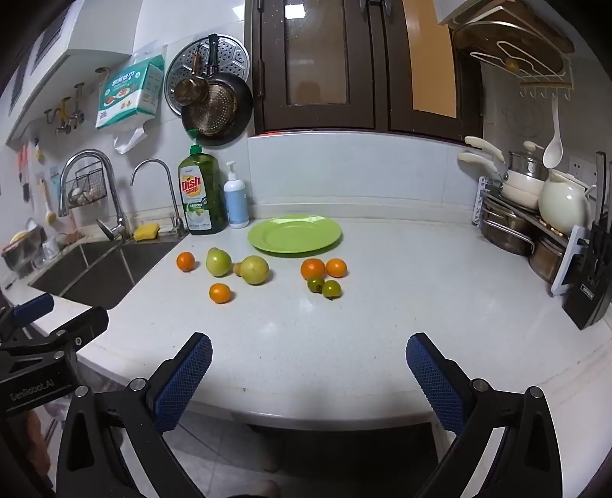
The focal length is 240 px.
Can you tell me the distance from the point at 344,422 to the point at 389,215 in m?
0.598

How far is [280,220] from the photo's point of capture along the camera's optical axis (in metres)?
0.631

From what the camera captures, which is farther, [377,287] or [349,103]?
[349,103]

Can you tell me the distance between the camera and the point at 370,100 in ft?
1.870

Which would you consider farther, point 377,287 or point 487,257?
point 487,257

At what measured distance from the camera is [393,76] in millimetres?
516

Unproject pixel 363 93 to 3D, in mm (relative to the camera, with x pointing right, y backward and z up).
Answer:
(162, -561, 507)

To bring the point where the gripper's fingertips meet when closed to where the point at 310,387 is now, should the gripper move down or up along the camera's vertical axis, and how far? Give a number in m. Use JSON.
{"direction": "down", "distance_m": 0.100}

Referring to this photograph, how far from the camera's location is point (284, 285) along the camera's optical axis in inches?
15.91

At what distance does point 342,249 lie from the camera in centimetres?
51.3

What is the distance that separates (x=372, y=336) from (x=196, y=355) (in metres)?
0.253

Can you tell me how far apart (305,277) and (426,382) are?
1.062ft

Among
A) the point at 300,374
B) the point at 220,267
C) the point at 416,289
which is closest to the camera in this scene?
the point at 300,374

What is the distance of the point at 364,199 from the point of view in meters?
0.668

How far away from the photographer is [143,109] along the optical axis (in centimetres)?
45.1

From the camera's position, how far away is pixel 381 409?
0.205m

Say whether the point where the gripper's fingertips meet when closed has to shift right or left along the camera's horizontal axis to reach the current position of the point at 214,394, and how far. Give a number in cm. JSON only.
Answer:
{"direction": "left", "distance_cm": 10.8}

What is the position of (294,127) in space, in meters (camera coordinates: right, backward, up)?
(-0.045, -0.635, 0.413)

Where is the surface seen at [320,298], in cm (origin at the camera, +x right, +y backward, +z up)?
(1.8, -37.1, -5.6)

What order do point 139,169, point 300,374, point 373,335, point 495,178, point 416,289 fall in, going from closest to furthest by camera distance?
point 300,374
point 373,335
point 416,289
point 495,178
point 139,169

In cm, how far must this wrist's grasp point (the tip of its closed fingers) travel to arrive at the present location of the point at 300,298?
24.5

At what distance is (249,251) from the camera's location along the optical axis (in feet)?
1.718

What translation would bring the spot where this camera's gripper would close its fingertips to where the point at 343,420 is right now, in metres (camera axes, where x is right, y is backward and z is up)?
(0.034, -0.070, -0.121)

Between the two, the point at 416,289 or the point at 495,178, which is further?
the point at 495,178

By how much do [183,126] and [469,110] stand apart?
36.28 inches

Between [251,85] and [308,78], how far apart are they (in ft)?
0.589

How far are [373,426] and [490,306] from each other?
0.295 metres
